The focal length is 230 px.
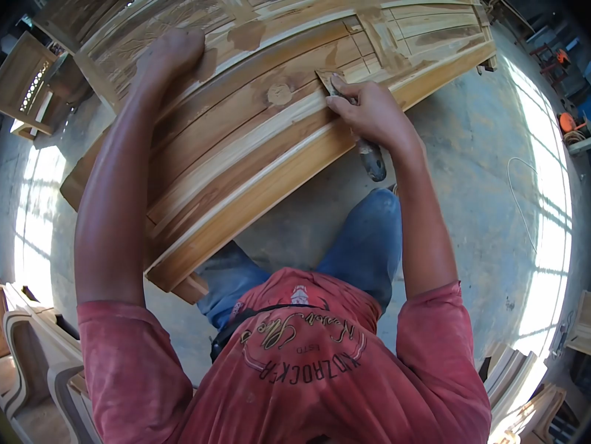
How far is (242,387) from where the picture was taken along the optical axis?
7.99 inches

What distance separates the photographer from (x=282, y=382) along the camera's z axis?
0.210 meters

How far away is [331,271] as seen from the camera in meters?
0.538

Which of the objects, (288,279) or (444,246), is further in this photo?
(288,279)

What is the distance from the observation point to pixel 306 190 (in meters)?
0.830

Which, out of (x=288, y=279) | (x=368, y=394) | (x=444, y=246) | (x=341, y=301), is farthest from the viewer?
(x=288, y=279)

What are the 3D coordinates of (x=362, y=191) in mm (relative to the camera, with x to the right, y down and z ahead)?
(255, -116, 842)

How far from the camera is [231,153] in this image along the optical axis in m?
0.293

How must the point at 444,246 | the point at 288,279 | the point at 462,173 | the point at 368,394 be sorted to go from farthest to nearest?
the point at 462,173 > the point at 288,279 > the point at 444,246 > the point at 368,394

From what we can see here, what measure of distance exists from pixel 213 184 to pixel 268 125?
0.112 metres

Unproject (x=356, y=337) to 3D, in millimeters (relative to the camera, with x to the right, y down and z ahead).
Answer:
(92, 169, 296)

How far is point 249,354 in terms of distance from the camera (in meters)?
0.265

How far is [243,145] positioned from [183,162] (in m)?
0.085

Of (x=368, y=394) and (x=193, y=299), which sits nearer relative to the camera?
(x=368, y=394)

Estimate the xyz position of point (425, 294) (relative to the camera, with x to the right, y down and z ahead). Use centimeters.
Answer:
(18.9, 10.2, 28.0)

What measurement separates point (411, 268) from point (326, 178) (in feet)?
1.941

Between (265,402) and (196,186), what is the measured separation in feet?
0.930

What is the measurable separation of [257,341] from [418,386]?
231 mm

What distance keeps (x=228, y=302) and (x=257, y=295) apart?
73 mm

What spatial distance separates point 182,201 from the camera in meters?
0.294

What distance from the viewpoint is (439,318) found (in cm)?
23.4

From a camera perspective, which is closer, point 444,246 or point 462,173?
point 444,246

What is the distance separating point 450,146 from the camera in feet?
2.876
